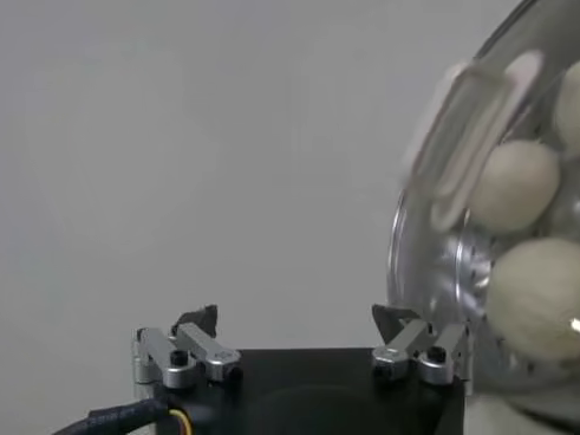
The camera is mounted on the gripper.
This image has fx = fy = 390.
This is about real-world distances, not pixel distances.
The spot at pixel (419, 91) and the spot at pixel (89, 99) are 47.3 centimetres apart.
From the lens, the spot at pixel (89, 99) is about 54.1 centimetres away.
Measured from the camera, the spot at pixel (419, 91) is 56.4 centimetres away.
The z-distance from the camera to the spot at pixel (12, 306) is 56.7 centimetres.
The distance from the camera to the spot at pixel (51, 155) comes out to 54.7 centimetres.
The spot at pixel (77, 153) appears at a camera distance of 54.8 centimetres.
